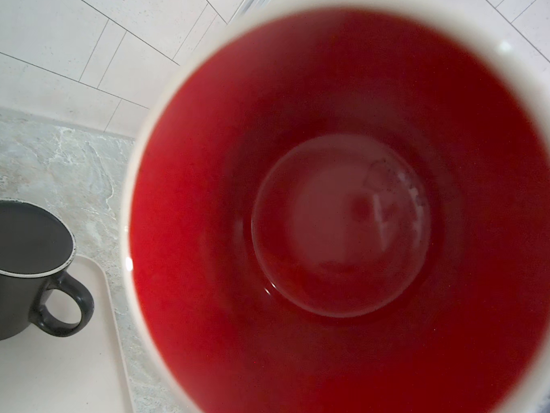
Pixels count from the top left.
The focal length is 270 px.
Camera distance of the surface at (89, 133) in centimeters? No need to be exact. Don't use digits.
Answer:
fifty-five centimetres
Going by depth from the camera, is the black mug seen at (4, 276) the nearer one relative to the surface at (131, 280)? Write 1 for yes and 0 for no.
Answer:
0
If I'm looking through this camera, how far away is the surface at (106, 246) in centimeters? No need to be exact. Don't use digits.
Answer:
thirty-nine centimetres
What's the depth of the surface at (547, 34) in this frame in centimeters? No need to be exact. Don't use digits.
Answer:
fifty-three centimetres
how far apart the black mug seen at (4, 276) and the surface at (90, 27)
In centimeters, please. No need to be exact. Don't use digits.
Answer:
forty-four centimetres
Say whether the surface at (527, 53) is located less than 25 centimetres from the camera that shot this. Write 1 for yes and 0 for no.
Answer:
0
